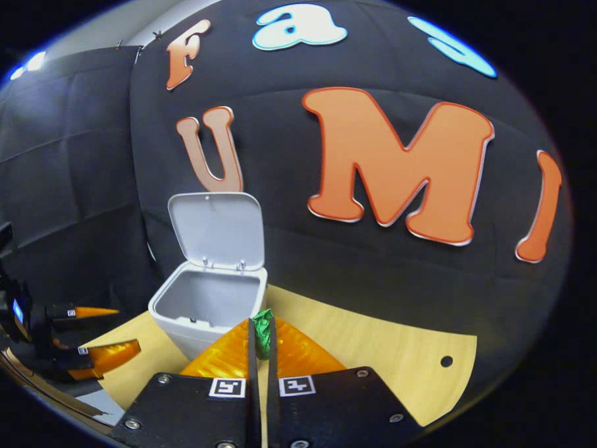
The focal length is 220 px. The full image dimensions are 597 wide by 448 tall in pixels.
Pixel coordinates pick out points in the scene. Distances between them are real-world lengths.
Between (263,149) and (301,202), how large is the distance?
0.166m

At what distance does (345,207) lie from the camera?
0.437m

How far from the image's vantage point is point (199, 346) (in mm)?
313

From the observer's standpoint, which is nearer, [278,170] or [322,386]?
[322,386]

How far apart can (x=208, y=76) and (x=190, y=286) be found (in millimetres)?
636

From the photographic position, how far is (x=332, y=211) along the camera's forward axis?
456 millimetres

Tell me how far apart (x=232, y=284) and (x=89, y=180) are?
723 millimetres

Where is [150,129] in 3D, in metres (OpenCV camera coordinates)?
(-0.517, -0.413, 0.565)

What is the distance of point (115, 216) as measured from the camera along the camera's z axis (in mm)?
627

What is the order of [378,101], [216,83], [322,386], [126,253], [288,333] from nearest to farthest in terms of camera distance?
[322,386] → [288,333] → [378,101] → [216,83] → [126,253]

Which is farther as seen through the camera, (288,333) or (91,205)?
(91,205)

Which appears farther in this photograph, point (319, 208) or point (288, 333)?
point (319, 208)

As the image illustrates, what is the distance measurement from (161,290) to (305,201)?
389mm

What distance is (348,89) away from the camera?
0.305 m

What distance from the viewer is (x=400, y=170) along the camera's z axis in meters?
0.347

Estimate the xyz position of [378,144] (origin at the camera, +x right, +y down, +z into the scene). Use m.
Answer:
(0.151, -0.160, 0.342)

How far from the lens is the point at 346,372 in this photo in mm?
67

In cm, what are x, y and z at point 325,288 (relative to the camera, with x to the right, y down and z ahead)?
(8.7, 21.7, 60.5)

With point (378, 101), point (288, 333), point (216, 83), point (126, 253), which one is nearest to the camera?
point (288, 333)

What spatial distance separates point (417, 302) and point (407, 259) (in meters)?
0.168

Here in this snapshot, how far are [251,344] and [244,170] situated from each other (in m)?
0.490

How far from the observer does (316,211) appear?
47.4 cm

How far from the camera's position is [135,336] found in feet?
1.471
